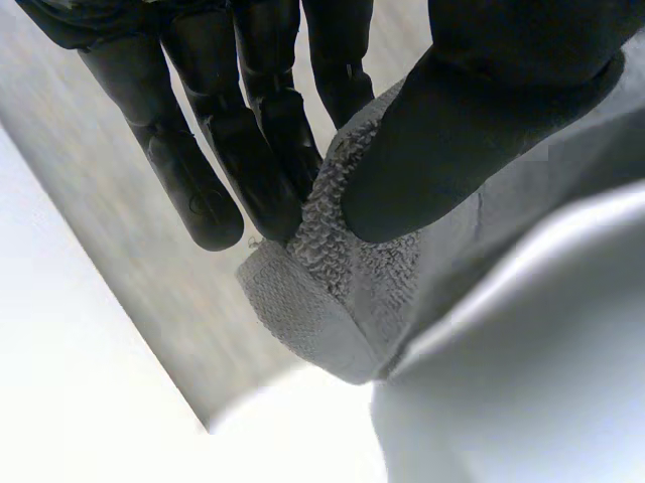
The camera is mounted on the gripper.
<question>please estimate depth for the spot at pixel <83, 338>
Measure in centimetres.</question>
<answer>about 48.3 centimetres</answer>
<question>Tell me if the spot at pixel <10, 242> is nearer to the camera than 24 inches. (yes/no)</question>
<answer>yes</answer>
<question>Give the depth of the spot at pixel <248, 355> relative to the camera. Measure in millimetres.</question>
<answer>about 620 millimetres</answer>
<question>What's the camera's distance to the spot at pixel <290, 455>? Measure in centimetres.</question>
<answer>about 47.3 centimetres</answer>
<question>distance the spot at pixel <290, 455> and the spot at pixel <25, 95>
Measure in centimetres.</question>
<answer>about 63.3 centimetres</answer>
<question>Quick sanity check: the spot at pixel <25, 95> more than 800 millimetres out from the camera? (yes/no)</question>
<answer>no</answer>
